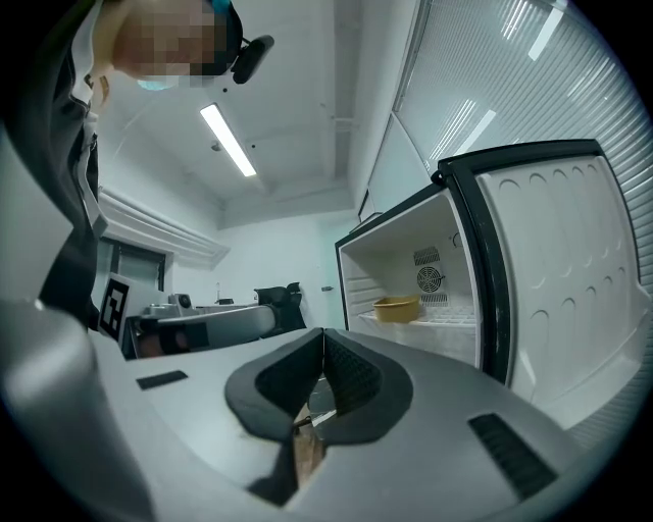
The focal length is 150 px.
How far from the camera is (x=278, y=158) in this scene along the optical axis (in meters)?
2.598

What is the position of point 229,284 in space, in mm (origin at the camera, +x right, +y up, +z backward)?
(-1963, -586, -2757)

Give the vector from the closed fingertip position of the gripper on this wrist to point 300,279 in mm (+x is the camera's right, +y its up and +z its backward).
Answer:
(-479, -388, -2660)

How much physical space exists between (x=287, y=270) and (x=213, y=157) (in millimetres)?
2483

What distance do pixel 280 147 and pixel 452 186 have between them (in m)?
3.035

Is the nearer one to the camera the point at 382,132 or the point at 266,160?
the point at 382,132

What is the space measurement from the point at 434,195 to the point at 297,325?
4.398 feet

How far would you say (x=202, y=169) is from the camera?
2.228 m

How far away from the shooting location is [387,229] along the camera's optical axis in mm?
368

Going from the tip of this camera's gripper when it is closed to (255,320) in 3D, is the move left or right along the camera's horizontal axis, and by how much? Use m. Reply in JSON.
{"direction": "left", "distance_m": 0.045}

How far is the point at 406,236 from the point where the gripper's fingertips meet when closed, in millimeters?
392

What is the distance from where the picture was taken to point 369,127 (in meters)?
1.492

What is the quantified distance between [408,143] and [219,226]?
12.324 feet

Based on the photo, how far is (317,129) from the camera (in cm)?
216.4

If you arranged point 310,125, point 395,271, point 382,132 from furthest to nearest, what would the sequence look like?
1. point 310,125
2. point 382,132
3. point 395,271

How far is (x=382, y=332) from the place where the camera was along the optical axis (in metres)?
0.518

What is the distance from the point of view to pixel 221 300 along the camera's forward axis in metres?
2.283

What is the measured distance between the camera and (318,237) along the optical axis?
295.3cm

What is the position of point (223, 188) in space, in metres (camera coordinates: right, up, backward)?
(-2.256, 1.483, -2.847)

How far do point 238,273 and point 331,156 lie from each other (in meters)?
2.887

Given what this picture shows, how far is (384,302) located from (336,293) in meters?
2.304

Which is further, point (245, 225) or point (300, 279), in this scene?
point (245, 225)

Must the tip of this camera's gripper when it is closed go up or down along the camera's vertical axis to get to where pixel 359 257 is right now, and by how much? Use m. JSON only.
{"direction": "up", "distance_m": 0.047}

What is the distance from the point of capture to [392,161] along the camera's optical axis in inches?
49.68

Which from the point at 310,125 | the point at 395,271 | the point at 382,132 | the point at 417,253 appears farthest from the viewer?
the point at 310,125

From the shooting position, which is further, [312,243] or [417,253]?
[312,243]

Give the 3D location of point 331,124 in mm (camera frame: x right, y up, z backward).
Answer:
(60, 1993, -1928)
